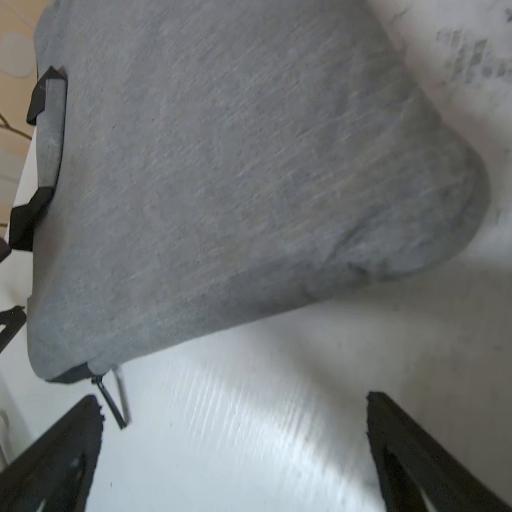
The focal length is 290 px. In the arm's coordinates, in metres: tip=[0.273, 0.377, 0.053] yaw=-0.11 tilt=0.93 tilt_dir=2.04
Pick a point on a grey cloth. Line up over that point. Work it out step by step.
Grey cloth: pixel (269, 177)
Where the gripper would land: (287, 394)
Gap right in the image ≈ 0.019 m (measured parallel to the ground, though from here the point appears left of the landing spot)
Gap up in the image ≈ 0.076 m
Image right, in the arm's axes = (cos(yaw), sin(yaw)) = (cos(-0.11), sin(-0.11)) = (0.994, -0.110)
Image up, in the arm's axes = (-sin(yaw), cos(yaw)) = (0.110, 0.994)
Move = gap right × image right + gap up × image up = 0.019 × (0.994, -0.110) + 0.076 × (0.110, 0.994) = (0.027, 0.073) m
Target = tip + move = (0.273, 0.377) + (0.027, 0.073) = (0.300, 0.450) m
Length of the move = √(0.027² + 0.073²) = 0.078 m
Lined up before the move (within 0.02 m)? 0.078 ≥ 0.02, so no
